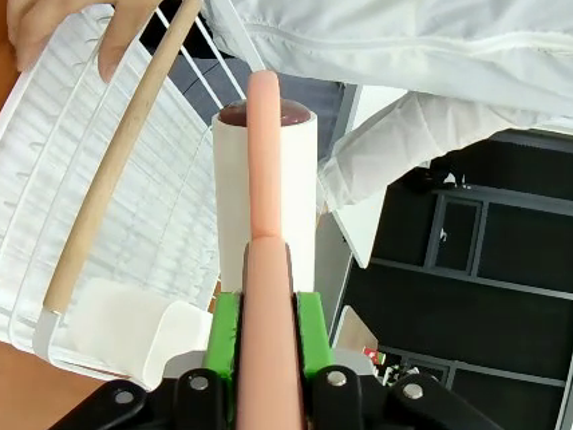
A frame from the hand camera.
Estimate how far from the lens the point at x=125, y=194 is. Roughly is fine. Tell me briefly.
About 0.5 metres.
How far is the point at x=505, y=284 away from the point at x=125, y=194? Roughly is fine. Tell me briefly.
Best guess: 4.6 metres.
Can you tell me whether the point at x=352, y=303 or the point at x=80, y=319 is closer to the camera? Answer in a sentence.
That would be the point at x=80, y=319.
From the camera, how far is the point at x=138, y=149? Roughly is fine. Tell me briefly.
0.5 metres.
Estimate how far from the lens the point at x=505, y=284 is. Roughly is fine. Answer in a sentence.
That's 4.4 metres.
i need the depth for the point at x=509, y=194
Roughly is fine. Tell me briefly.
About 4.7 metres from the camera.
